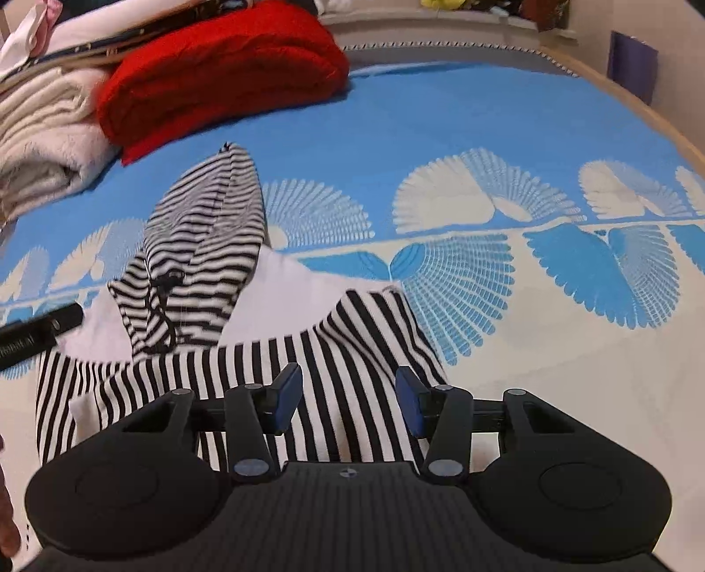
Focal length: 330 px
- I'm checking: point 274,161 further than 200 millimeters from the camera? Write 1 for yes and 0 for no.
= 1
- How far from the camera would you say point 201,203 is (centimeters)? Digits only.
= 42
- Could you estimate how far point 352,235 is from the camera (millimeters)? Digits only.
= 375
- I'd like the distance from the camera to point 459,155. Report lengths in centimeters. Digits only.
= 45
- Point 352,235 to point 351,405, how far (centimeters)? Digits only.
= 20
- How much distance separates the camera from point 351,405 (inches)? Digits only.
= 10
